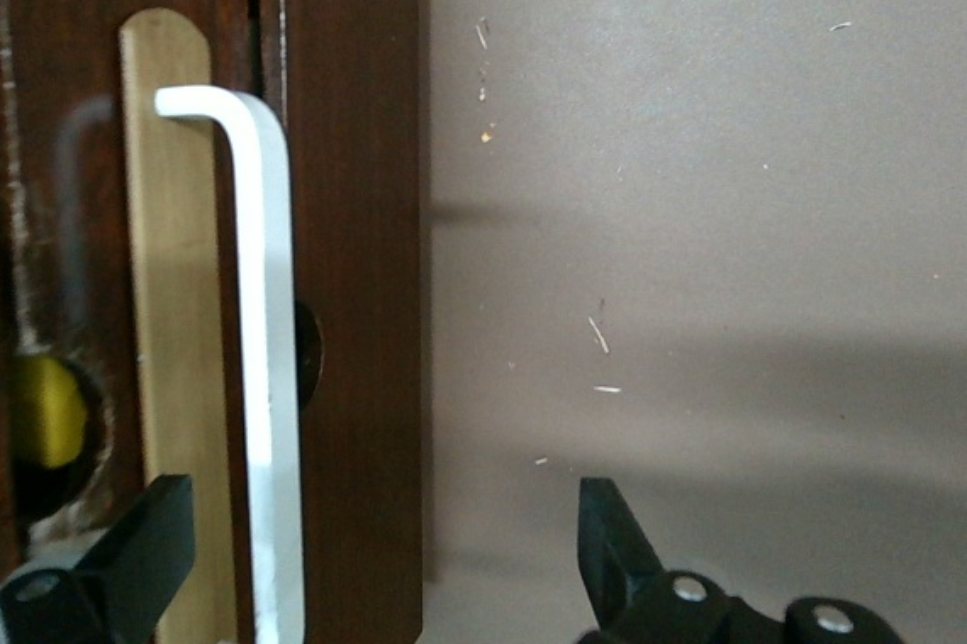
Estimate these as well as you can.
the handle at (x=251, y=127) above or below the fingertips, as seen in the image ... above
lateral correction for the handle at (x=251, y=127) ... left
